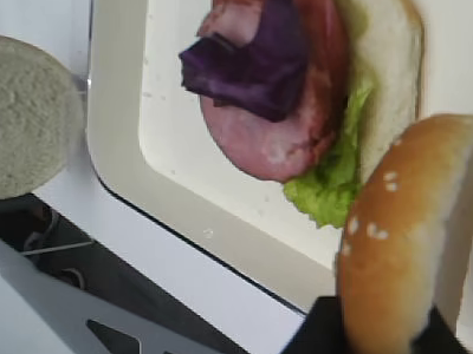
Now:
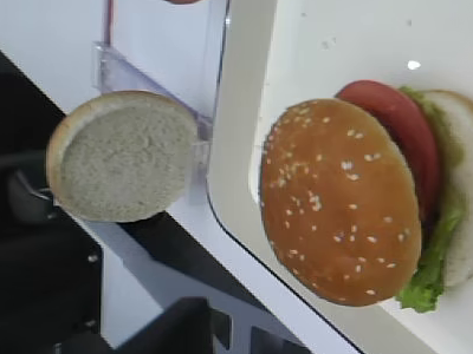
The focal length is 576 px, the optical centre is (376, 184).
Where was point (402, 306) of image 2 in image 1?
[318, 225]
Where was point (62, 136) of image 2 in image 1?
out of view
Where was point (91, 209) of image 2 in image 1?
out of view
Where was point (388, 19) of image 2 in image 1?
out of view
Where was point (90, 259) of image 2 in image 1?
out of view
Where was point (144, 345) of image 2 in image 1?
on the gripper
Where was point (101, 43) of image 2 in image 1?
out of view
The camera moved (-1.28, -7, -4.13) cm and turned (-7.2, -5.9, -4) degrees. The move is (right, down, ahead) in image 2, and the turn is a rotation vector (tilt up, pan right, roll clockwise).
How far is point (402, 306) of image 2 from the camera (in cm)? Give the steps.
Match in image 1: (318, 225)
Lens distortion: small
Corrected for the turn = (318, 225) rotated by (7.2, 5.9, 4) degrees = (377, 150)
Disparity in y = 150 - 306 = -156 px
Pixels from centre = 150 - 184 = -34 px
Depth = (focal length · move down - pixels from centre · move ahead) / disparity = (576 · (-7) - (-34) · (-4.13)) / (-156) = (-4032 - 140.42) / (-156) = -4172.42 / (-156) = 26.7 cm
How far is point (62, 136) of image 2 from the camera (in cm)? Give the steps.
Match in image 1: out of view, so can't triangulate
Depth by eye ≈ 32.1 cm
